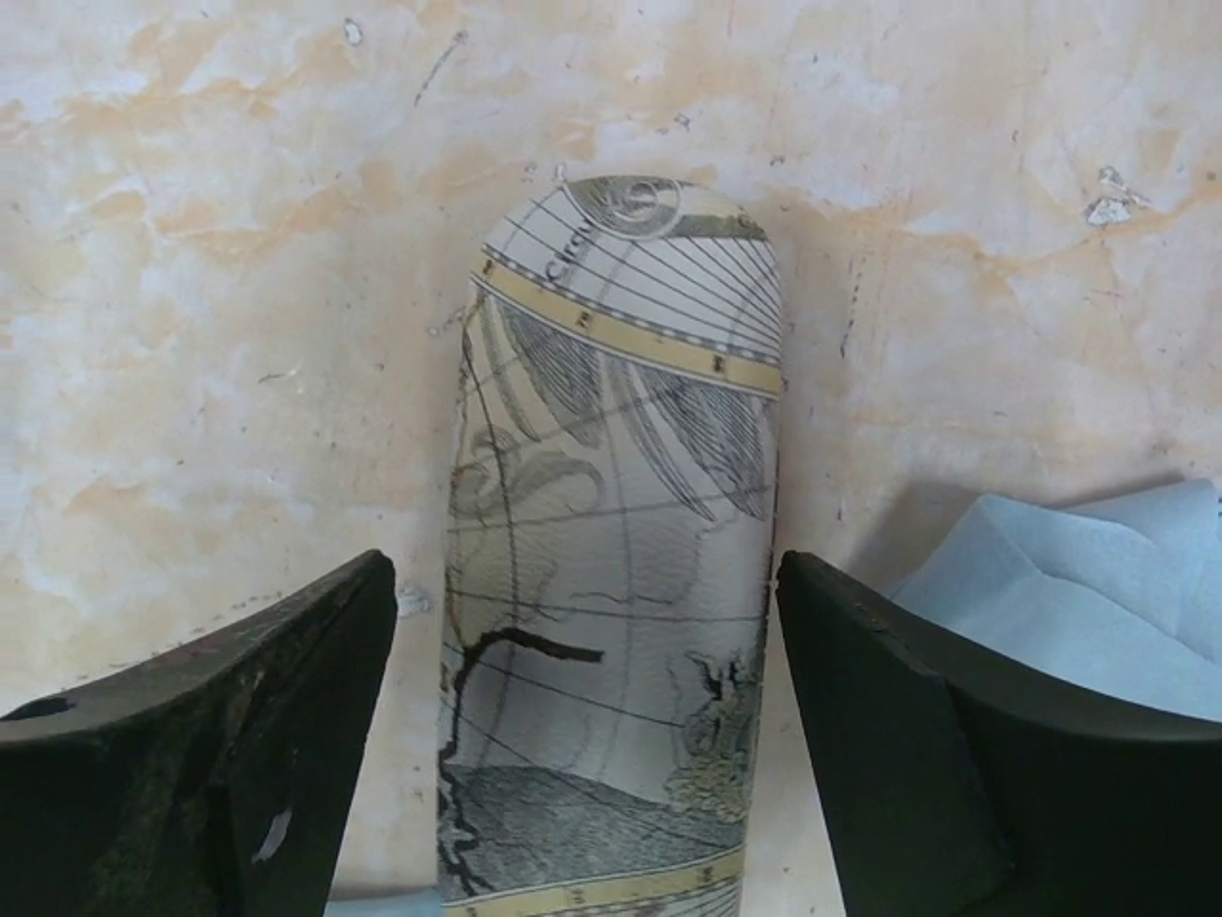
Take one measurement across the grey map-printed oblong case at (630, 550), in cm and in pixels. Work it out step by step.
Physical size ≈ 5.8 cm
Edge pixels: (450, 539), (768, 559)
Apparent size = sqrt((768 - 450)^2 + (559 - 539)^2) = 319 px
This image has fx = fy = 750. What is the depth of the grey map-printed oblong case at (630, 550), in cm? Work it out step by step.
Distance from the camera = focal length * physical size / apparent size = 750 * 5.8 / 319 = 13.6 cm
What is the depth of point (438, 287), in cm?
16.8
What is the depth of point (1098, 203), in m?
0.152
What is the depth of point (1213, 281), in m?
0.150
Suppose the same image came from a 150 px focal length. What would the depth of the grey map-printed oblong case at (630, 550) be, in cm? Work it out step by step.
Distance from the camera = focal length * physical size / apparent size = 150 * 5.8 / 319 = 2.7 cm
